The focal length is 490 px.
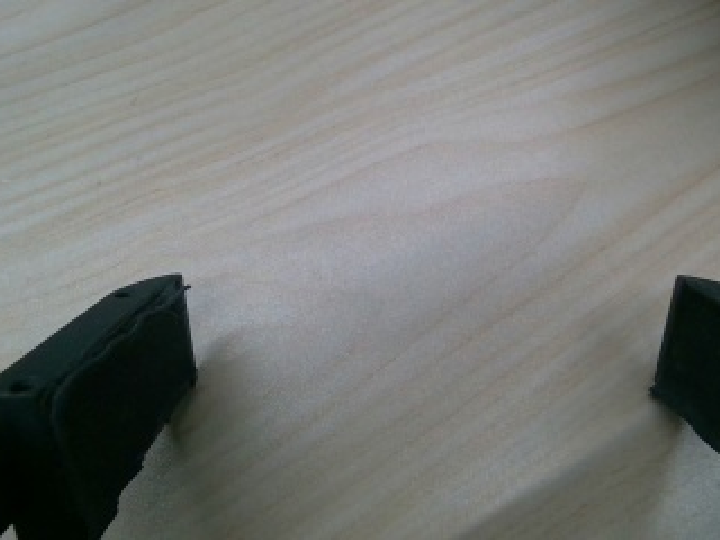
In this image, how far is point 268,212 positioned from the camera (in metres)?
0.117

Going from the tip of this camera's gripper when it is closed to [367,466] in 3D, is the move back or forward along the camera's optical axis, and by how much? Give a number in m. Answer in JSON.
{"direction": "back", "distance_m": 0.020}

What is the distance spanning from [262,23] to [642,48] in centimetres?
11.1

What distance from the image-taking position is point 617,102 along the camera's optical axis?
0.416 feet

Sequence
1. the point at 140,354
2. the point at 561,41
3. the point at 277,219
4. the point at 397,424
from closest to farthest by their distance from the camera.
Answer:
the point at 140,354
the point at 397,424
the point at 277,219
the point at 561,41

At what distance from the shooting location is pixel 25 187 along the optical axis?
0.122m

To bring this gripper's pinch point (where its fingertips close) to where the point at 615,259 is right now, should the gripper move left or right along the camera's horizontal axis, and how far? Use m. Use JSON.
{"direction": "right", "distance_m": 0.043}

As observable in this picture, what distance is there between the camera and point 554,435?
0.092m

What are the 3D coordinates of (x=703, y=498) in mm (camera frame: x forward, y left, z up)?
(86, -63, -42)

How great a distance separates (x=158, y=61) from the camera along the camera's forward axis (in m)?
0.139

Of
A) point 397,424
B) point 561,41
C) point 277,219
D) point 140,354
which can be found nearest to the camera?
point 140,354

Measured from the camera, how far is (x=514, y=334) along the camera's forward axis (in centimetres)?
10.1

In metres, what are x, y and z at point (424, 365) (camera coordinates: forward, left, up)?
(0.099, -0.013, -0.020)

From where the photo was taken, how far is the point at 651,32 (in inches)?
5.43

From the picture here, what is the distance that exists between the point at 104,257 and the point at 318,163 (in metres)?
0.054

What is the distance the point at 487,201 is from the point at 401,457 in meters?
0.061

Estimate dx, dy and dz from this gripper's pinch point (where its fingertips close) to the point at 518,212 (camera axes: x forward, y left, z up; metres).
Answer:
(0.002, -0.022, 0.020)

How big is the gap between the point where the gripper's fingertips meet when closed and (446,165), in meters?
0.034

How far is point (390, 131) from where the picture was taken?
0.125 m

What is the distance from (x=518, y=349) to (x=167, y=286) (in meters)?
0.069

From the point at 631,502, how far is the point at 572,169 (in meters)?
0.074

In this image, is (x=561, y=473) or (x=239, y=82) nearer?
(x=561, y=473)

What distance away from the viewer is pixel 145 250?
113 mm

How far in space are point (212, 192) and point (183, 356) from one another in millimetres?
49

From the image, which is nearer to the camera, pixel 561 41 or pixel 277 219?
pixel 277 219

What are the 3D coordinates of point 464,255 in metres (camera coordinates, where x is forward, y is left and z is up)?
(0.109, -0.024, 0.003)

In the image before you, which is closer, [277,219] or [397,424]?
[397,424]
